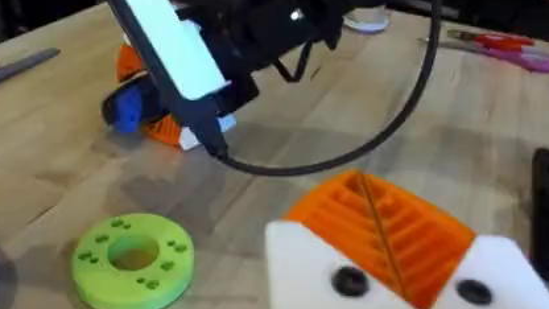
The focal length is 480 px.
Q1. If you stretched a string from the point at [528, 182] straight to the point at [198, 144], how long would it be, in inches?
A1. about 13.4 in

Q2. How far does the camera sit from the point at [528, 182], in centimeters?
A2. about 50.8 cm

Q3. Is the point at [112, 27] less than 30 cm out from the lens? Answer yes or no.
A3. no

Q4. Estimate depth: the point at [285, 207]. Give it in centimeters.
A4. about 43.6 cm

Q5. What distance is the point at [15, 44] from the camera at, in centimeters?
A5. about 67.0 cm

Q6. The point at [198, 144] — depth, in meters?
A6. about 0.504 m

